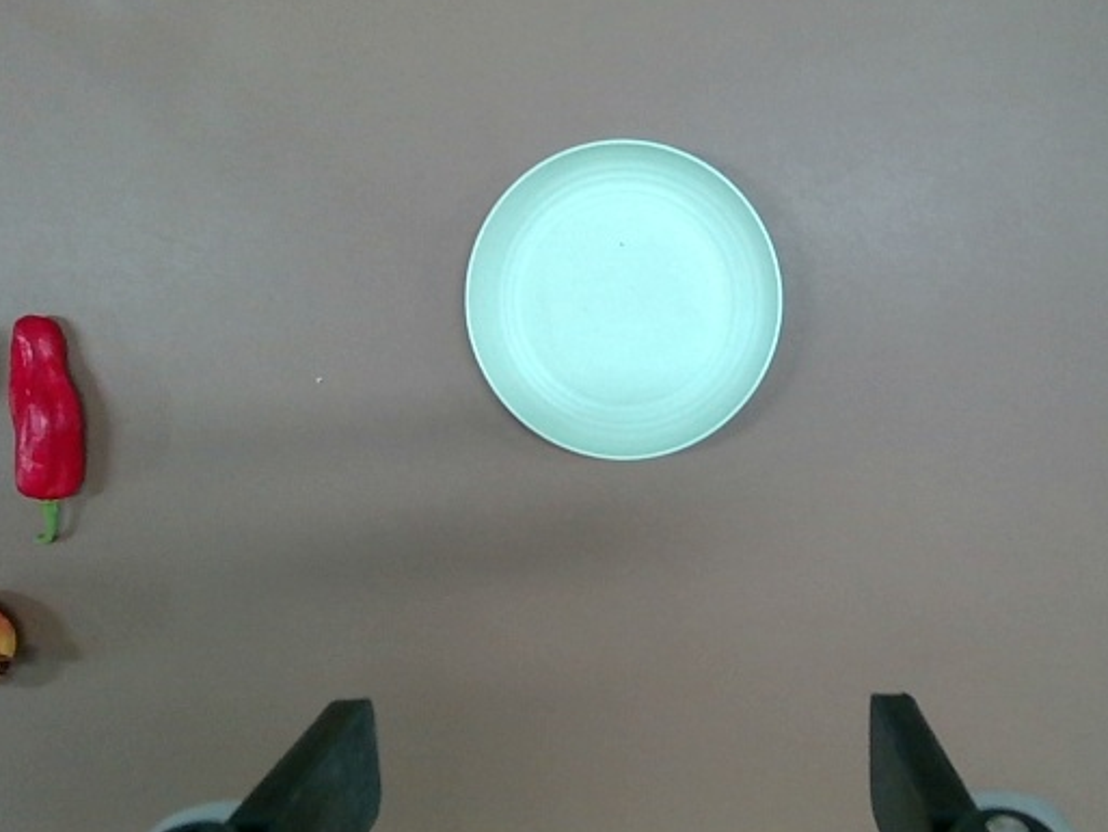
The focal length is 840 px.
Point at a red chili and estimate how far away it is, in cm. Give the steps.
Location: (48, 413)
Opposite edges: (38, 317), (56, 537)
Apparent span = √((56 - 38)² + (537 - 317)²) = 221 px
True span ≈ 17.3 cm
Depth = focal length · true span / apparent span = 840 · 17.3 / 221 = 65.8 cm
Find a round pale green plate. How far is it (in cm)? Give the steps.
Location: (623, 273)
Opposite edges: (624, 141), (624, 459)
Apparent span = 459 - 141 = 318 px
True span ≈ 22.6 cm
Depth = focal length · true span / apparent span = 840 · 22.6 / 318 = 59.7 cm
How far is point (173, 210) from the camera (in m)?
0.61
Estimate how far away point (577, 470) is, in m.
0.63
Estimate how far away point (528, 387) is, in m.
0.61
